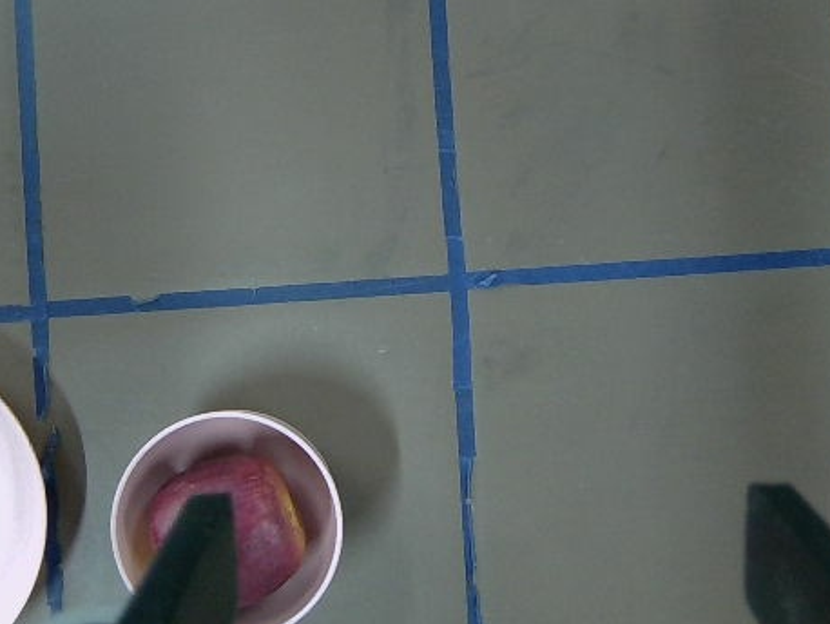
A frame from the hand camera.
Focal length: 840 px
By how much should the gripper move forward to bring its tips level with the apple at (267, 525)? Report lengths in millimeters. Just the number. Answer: 252
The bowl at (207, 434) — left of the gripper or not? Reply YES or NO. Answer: YES
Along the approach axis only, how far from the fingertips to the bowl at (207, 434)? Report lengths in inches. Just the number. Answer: 11.7
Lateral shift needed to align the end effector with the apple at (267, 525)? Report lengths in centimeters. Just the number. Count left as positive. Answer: 9.3
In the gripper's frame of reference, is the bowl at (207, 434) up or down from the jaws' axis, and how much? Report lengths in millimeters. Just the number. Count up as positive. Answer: -101
